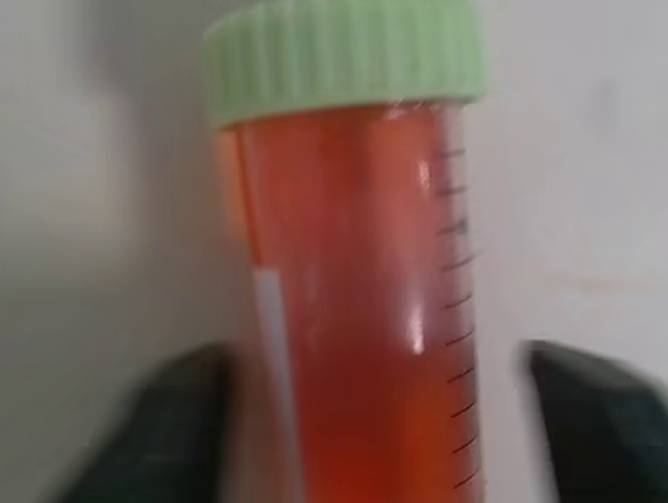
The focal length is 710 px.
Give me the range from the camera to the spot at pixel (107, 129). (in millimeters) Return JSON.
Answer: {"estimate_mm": 105}
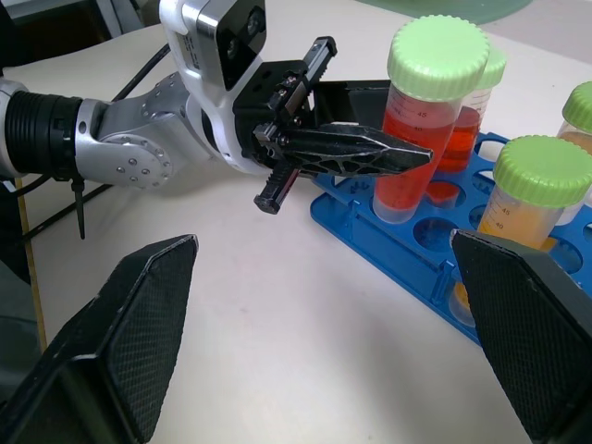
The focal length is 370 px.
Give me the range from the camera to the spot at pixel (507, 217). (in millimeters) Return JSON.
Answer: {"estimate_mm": 159}
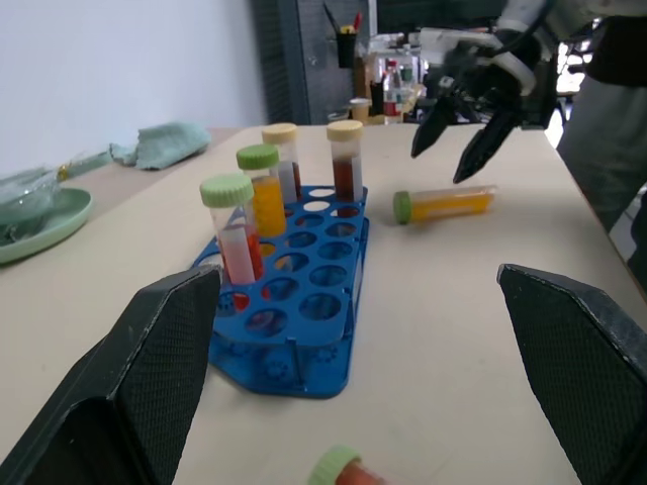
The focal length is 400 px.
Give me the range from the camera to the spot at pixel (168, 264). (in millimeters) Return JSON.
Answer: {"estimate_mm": 420}
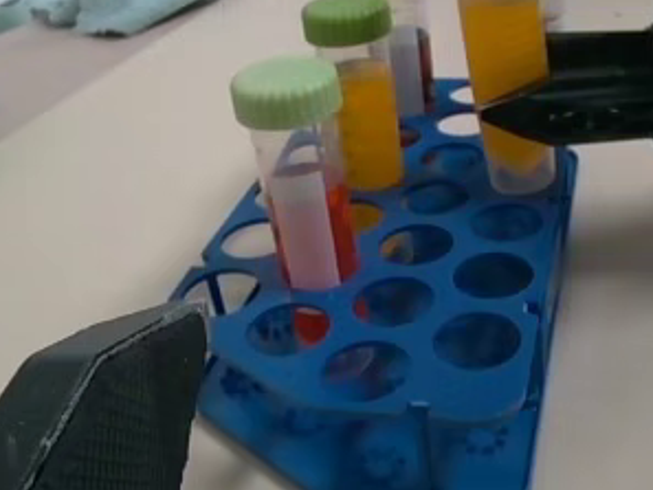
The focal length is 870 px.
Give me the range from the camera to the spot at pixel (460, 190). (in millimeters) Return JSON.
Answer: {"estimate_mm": 357}
